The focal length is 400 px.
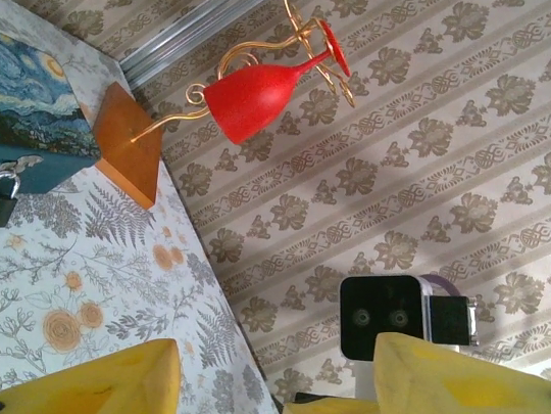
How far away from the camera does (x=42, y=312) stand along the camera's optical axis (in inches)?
13.68

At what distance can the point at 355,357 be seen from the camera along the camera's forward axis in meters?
0.194

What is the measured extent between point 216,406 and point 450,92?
0.595m

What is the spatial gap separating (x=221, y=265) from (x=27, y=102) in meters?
0.466

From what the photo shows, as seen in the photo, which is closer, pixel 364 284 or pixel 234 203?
pixel 364 284

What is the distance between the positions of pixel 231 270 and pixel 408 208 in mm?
336

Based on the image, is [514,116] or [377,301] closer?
[377,301]

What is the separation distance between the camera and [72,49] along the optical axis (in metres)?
0.618

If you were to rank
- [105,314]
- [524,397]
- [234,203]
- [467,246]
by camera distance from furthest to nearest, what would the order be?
1. [234,203]
2. [467,246]
3. [105,314]
4. [524,397]

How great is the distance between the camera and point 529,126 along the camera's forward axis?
624 mm

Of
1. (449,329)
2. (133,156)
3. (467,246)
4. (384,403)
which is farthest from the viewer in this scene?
(467,246)

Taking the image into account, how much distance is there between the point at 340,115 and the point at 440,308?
0.558m

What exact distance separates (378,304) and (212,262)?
1.924 feet

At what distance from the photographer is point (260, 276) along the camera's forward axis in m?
0.727

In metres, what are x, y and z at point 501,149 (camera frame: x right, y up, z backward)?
(0.360, 0.091, -0.634)

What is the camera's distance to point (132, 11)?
0.678 meters

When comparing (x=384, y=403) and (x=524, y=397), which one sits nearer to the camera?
(x=524, y=397)

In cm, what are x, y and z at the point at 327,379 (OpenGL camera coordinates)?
(9.0, -30.0, -68.8)

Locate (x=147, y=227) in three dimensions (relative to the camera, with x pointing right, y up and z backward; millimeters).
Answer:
(-185, -30, -571)

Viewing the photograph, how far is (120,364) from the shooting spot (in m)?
0.077

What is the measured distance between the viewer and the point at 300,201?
2.341 feet

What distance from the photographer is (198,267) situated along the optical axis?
0.651 m

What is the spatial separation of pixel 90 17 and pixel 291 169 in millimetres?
419
